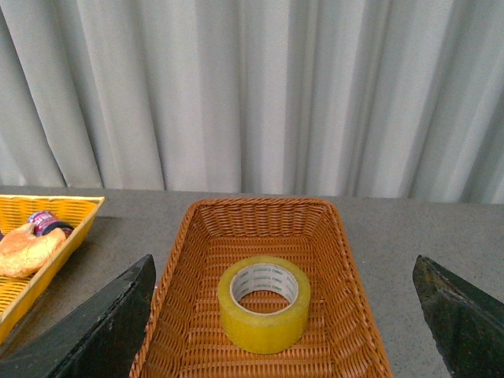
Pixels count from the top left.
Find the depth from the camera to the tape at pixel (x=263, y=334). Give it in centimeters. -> 33.6 centimeters
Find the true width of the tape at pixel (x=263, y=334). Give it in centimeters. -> 10.0 centimeters
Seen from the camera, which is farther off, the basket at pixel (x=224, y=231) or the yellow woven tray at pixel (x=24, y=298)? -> the basket
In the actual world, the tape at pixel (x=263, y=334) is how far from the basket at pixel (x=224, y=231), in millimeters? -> 231 millimeters
